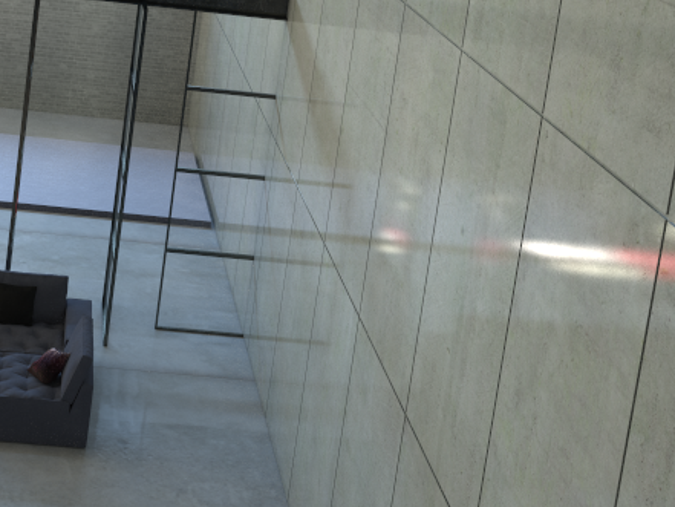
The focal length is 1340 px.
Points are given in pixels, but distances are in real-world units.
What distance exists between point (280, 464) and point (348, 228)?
284 cm

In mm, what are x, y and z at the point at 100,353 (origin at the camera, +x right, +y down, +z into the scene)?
(-2400, 1005, 14018)

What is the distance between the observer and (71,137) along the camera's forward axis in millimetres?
20657

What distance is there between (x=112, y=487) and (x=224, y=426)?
5.22ft

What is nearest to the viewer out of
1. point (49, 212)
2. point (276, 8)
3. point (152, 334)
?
point (276, 8)

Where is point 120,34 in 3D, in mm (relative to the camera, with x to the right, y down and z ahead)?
(-3469, -3435, 21435)

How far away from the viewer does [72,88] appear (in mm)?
21620

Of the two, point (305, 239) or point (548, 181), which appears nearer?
point (548, 181)

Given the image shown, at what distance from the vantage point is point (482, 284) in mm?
7449

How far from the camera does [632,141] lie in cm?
571

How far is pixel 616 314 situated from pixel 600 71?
1.03m

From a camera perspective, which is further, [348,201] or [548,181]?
[348,201]

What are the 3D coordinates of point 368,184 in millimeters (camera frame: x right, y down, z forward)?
(224, -495, 9993)

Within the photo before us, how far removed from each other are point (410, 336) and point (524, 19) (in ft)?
8.09

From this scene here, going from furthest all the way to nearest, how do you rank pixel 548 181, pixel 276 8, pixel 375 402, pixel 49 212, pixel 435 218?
pixel 49 212
pixel 276 8
pixel 375 402
pixel 435 218
pixel 548 181

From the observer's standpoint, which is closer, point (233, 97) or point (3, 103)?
point (233, 97)

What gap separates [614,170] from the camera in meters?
5.88

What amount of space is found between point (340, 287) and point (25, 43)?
40.0 feet

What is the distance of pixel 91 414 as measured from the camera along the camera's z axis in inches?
506

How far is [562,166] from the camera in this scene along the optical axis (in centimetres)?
643

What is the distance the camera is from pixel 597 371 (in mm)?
6004

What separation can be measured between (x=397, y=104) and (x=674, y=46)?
4058 mm

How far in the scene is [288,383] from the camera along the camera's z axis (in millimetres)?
12388
